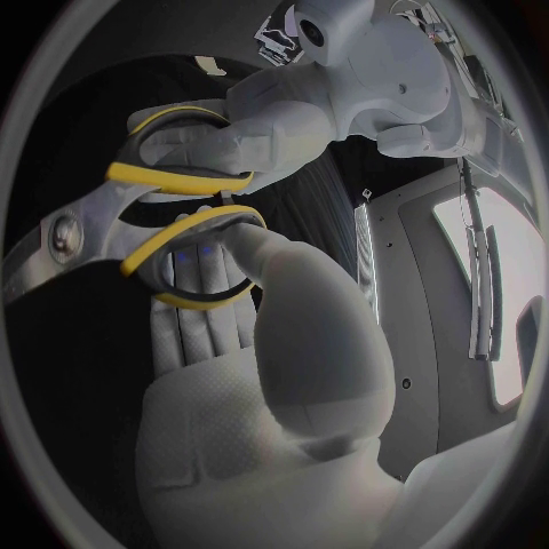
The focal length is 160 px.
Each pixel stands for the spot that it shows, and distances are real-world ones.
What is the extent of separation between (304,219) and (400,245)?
1465mm

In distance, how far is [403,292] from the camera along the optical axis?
1213 millimetres

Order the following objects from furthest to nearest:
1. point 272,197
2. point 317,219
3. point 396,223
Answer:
point 396,223 → point 317,219 → point 272,197

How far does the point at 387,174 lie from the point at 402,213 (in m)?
0.646

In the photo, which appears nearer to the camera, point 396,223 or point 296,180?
point 296,180

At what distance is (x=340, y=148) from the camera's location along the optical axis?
6.326 feet

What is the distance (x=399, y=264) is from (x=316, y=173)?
1.235 metres

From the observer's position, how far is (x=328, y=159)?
177.6 centimetres

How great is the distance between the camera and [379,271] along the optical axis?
155.6 centimetres

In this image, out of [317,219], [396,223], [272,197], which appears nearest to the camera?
[272,197]

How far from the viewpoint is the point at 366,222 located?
6.745 feet

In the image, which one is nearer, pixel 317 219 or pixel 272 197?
pixel 272 197

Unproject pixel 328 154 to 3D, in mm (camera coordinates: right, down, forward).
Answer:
(843, -1362, 1857)

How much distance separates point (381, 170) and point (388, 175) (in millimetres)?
133

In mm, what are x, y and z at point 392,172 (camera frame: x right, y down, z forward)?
(1951, -1294, 1772)

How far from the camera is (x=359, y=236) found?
2035 mm

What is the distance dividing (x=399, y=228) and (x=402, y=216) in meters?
0.181

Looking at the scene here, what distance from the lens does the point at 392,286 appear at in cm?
133.7

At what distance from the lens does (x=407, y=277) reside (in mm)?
1232

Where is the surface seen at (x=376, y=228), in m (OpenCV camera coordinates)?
(1.538, -0.526, 1.861)

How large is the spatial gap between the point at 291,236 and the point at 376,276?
4.572ft

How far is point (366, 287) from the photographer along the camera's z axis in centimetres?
158.2

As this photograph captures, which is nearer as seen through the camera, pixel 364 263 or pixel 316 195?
pixel 316 195
